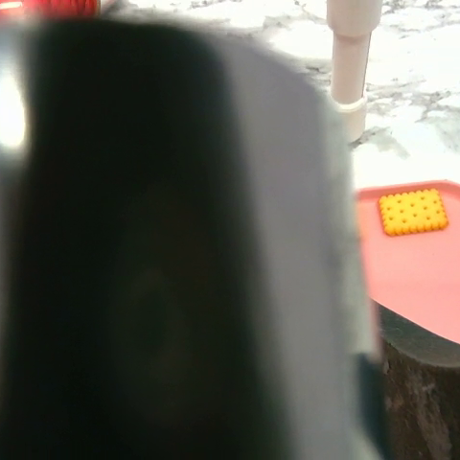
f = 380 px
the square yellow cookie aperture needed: 4.8 cm
